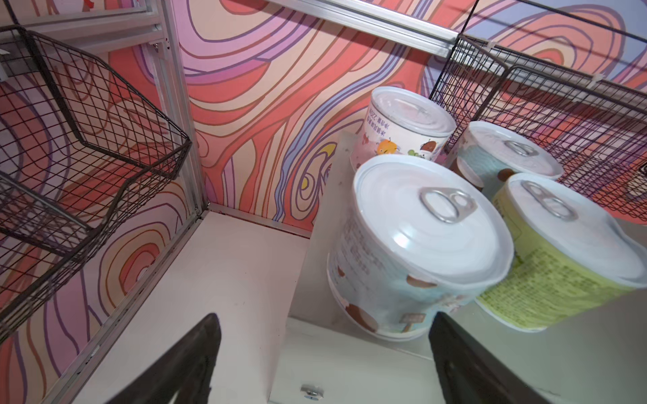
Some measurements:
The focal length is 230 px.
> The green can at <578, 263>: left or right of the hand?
right
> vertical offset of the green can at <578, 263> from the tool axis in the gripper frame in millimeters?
up: 14
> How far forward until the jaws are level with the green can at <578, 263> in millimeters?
20
